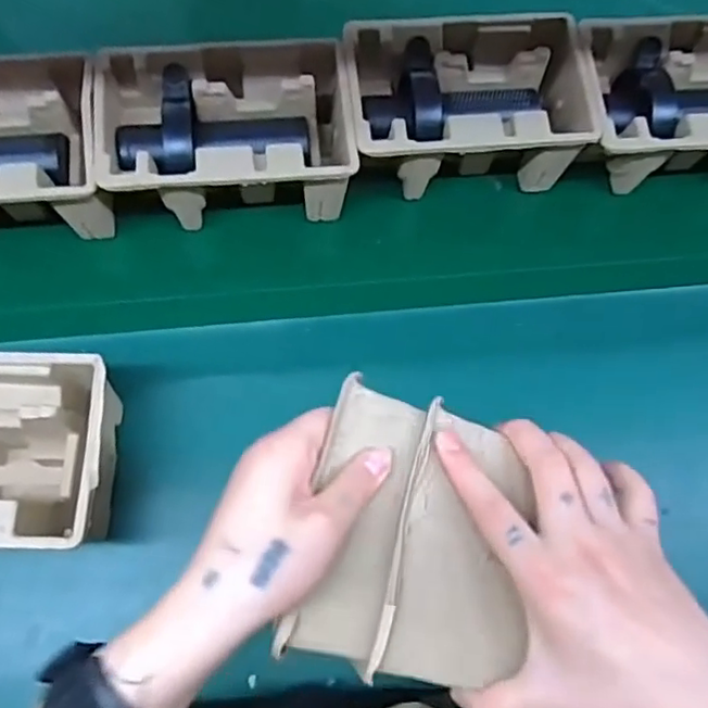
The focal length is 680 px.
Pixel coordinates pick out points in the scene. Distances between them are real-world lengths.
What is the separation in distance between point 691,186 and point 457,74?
0.292 m

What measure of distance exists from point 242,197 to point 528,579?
493 mm

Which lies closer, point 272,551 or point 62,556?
point 272,551

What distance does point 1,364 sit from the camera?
51.9cm

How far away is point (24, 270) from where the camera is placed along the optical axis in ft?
2.294

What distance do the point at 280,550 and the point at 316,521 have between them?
0.020 meters

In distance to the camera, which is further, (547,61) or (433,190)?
(433,190)

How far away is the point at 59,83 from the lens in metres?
0.610

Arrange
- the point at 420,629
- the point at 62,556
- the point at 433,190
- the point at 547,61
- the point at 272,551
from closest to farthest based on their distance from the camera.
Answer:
the point at 272,551, the point at 420,629, the point at 62,556, the point at 547,61, the point at 433,190

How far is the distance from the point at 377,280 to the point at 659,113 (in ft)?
1.048

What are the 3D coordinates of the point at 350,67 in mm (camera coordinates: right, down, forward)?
(-3, -263, 626)

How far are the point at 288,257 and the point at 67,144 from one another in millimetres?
237

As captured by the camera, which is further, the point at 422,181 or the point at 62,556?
the point at 422,181

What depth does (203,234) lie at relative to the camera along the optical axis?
0.702 m

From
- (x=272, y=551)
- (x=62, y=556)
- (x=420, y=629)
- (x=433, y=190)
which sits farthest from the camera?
(x=433, y=190)

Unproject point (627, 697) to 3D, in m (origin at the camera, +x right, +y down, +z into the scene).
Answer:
(0.114, 0.144, 0.285)

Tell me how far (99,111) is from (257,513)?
44.4cm

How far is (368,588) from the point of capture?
335 mm

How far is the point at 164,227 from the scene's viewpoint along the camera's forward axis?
0.692 meters

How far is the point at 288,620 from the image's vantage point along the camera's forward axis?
32.3 cm

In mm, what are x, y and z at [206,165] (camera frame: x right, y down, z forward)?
(-127, -162, 586)

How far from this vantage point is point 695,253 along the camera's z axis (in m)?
0.772

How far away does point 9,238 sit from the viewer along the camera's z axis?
0.682m
